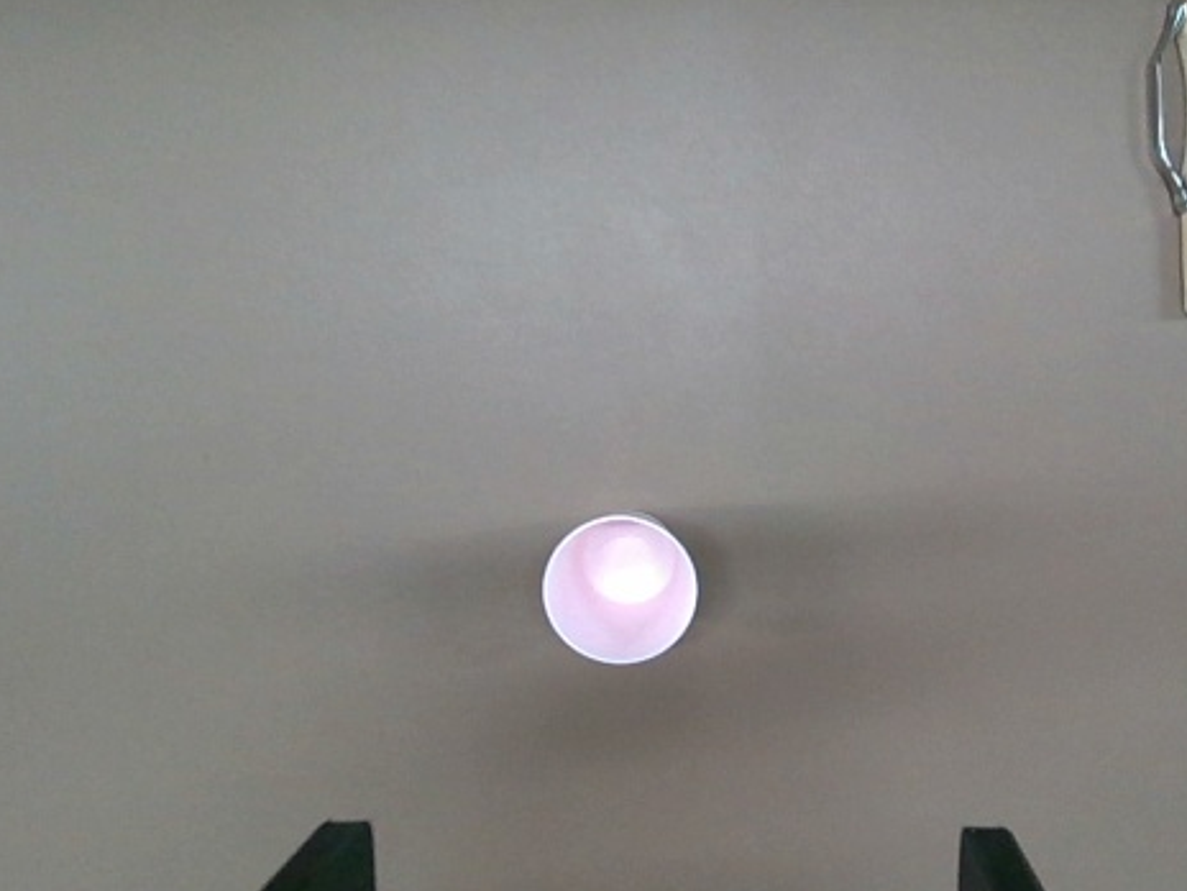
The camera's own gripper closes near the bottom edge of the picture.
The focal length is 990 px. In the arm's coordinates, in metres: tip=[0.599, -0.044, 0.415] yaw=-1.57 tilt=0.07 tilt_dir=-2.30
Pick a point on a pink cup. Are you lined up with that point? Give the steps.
Pink cup: at (620, 579)
Where the gripper would land: (678, 484)
Error right in the image ≈ -0.036 m
Error up in the image ≈ -0.054 m
Image right, in the arm's axes = (cos(yaw), sin(yaw)) = (cos(-1.57), sin(-1.57)) = (0.001, -1.000)
Image up, in the arm's axes = (-sin(yaw), cos(yaw)) = (1.000, 0.001)
Move = error right * image right + error up * image up = -0.036 * (0.001, -1.000) + (-0.054) * (1.000, 0.001) = (-0.054, 0.036) m
New position = tip + move = (0.599, -0.044) + (-0.054, 0.036) = (0.545, -0.008) m
Length of the move = sqrt((-0.054)^2 + 0.036^2) = 0.065 m
Lined up (within 0.02 m)? 0.065 >= 0.02, so no
